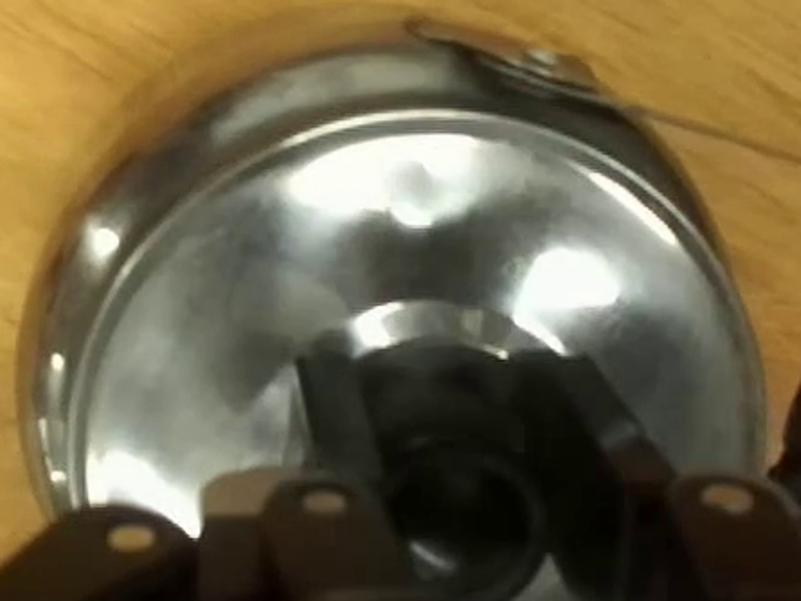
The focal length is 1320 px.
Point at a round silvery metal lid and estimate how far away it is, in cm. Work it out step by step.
Position in the image: (386, 200)
Edges: (31, 303), (710, 231)
Size in the image = √((710 − 31)² + (303 − 231)²) = 683 px
Real size ≈ 9.2 cm
Depth = focal length × real size ÷ size in the image = 1320 × 9.2 ÷ 683 = 17.8 cm
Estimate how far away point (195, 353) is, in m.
0.173
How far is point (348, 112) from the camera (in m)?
0.168
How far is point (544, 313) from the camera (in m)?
0.172
